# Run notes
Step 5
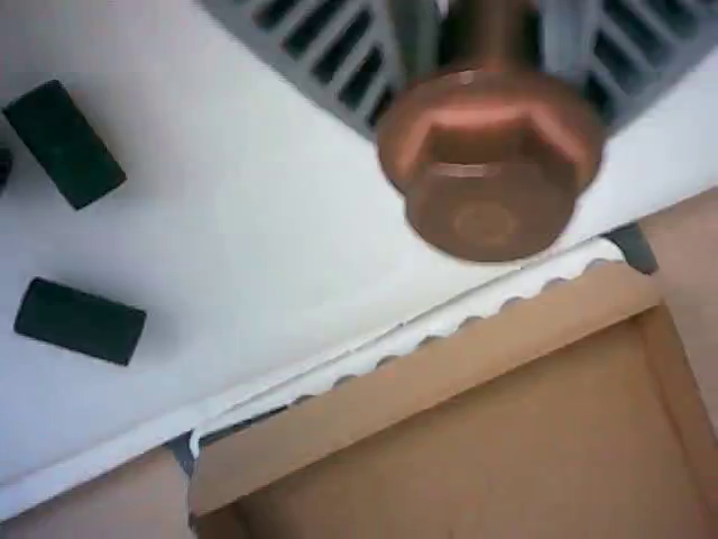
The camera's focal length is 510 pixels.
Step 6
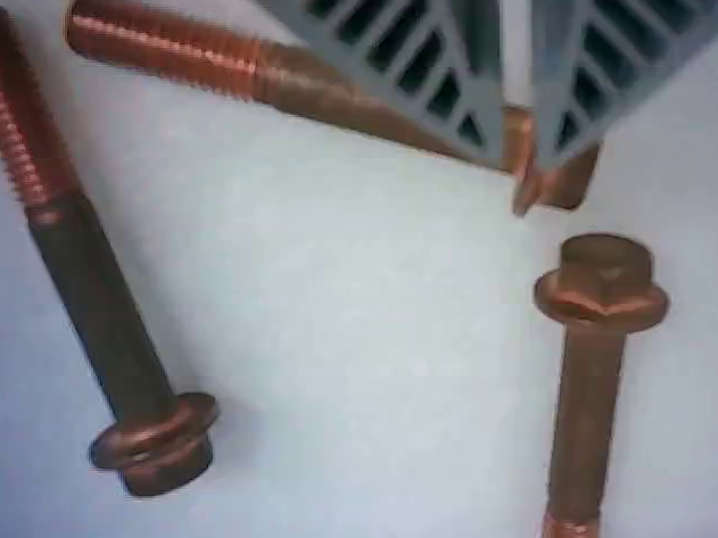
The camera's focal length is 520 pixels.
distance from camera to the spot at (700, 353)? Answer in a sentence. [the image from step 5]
The camera sees the spot at (700, 353) at a depth of 30.6 cm.
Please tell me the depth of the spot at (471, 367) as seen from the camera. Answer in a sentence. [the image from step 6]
The scene depth at the spot at (471, 367) is 19.7 cm.
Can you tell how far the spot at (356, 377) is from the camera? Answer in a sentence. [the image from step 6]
The z-distance from the camera to the spot at (356, 377) is 19.6 cm.
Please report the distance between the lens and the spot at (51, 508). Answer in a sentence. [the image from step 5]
The depth of the spot at (51, 508) is 30.5 cm.
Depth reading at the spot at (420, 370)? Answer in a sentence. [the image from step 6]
The z-distance from the camera to the spot at (420, 370) is 19.6 cm.
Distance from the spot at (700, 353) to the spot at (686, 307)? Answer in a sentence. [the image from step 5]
The Euclidean distance from the spot at (686, 307) to the spot at (700, 353) measures 2.8 cm.
